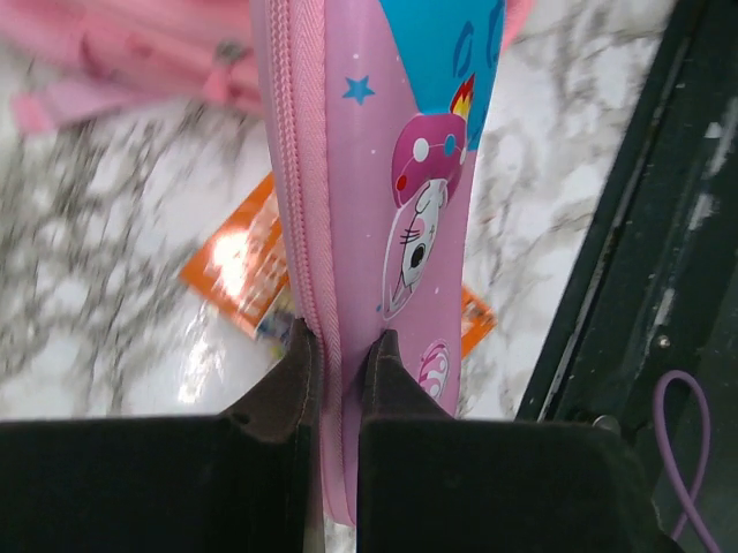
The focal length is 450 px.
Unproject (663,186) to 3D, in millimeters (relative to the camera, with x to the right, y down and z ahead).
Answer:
(268, -88, 411)

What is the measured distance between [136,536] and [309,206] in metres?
0.083

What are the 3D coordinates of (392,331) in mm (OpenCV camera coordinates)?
(6, 15, 136)

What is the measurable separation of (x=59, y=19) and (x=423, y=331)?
288 mm

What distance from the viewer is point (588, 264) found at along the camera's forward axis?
398mm

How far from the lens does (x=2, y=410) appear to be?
30.7cm

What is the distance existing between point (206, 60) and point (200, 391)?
0.736 feet

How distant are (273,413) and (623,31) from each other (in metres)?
0.469

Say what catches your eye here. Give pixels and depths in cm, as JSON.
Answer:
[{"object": "pencil case", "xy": [397, 173], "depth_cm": 11.2}]

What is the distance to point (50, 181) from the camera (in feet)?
1.015

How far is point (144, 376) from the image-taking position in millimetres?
325

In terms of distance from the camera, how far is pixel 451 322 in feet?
0.643

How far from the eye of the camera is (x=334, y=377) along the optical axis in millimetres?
101

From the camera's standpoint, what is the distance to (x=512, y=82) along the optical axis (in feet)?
1.239

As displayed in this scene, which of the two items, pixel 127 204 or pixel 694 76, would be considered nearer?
pixel 127 204

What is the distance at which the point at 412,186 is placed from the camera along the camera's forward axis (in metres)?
0.120

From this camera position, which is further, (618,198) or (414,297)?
(618,198)

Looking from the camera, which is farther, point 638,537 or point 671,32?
point 671,32
